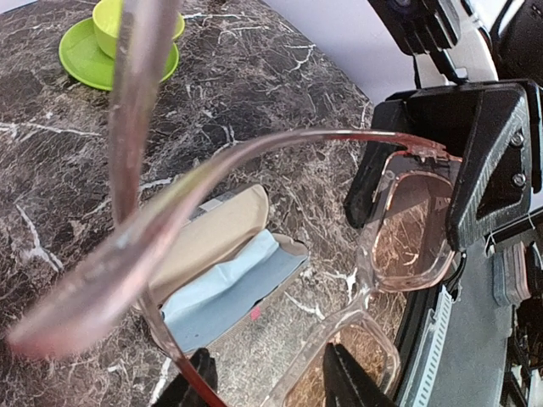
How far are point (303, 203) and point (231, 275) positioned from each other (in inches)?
5.68

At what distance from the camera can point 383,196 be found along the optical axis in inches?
4.89

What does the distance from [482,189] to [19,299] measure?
0.956 ft

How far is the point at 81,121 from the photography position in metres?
0.246

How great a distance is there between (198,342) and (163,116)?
0.766 feet

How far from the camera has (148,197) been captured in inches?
10.02

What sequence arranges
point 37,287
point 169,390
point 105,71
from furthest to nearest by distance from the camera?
point 105,71, point 37,287, point 169,390

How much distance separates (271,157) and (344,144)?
0.159 metres

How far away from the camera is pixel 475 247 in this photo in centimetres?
59.6

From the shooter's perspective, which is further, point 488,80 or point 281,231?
point 281,231

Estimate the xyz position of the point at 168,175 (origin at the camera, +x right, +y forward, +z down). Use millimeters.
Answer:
(-94, 274, -28)

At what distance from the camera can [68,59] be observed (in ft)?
0.797

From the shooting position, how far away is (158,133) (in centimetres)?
28.8

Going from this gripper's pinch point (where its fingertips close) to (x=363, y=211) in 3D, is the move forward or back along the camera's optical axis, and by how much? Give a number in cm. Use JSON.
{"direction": "forward", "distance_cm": 3.7}

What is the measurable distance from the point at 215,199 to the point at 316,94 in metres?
0.332

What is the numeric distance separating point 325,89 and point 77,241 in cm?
46.5

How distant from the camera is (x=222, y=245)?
0.262 meters

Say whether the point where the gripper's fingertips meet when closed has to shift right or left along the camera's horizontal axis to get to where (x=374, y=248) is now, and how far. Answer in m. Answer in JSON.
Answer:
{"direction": "right", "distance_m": 0.045}

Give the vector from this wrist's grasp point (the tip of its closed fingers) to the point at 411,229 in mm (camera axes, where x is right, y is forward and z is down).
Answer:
(60, 20, -43)

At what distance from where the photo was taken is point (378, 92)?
599 millimetres

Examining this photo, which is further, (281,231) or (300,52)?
(300,52)

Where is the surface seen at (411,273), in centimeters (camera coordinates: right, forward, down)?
(6.0, 10.6, 2.8)

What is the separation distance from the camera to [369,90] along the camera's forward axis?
60.5 centimetres

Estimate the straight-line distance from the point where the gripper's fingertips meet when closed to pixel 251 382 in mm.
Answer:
174

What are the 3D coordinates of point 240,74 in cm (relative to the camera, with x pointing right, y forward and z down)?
(-3.5, 39.6, -19.0)

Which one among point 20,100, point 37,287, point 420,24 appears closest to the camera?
point 420,24
